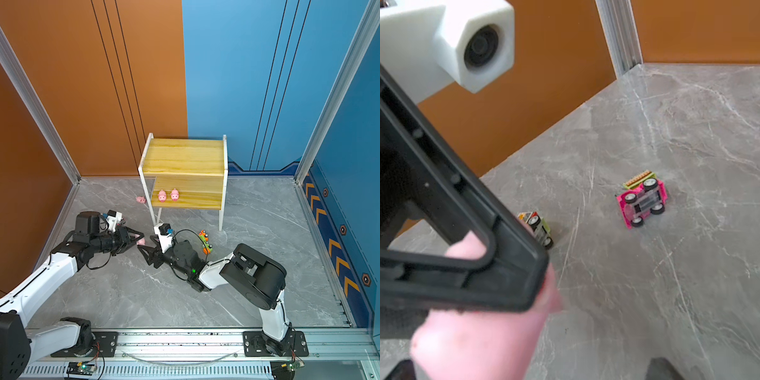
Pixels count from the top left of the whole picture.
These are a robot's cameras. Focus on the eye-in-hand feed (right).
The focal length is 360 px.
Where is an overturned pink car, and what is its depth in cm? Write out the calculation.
Pixel: (641, 201)
Edges: (620, 210), (664, 187)
Apparent size = √((664 - 620)² + (210 - 187)²) = 50 px
True size ≈ 4.6 cm
Distance from the camera = focal length · true size / apparent size = 360 · 4.6 / 50 = 33.1 cm
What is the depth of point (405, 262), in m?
0.081
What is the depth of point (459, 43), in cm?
14.5
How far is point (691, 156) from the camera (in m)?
0.381
